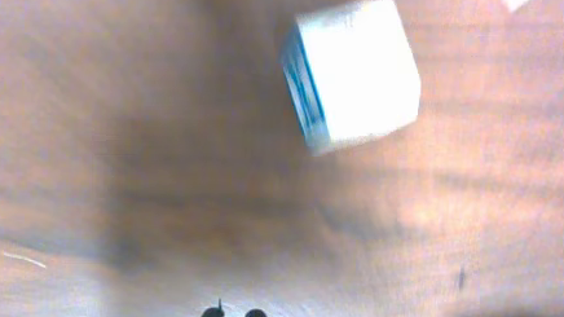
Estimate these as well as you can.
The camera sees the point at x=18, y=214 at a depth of 12.9 centimeters.
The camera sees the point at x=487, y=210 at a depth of 16.0 centimeters.
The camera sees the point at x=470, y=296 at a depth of 15.5 centimeters.
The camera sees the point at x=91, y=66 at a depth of 14.0 centimeters.
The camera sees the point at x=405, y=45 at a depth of 13.0 centimeters.
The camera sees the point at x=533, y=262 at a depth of 16.1 centimeters.
